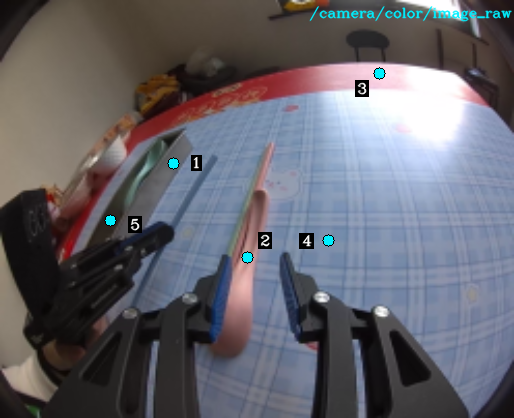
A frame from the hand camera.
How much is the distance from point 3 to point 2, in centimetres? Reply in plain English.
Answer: The distance is about 45.9 cm.
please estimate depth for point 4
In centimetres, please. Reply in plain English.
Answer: I'd estimate 15.0 cm.
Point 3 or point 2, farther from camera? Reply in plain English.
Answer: Point 3, I'd say.
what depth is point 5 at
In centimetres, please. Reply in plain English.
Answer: Maybe 27.0 cm.
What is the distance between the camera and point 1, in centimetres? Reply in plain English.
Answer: Estimated at 29.3 cm.
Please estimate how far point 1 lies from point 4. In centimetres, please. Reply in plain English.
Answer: It comes to 25.6 cm.
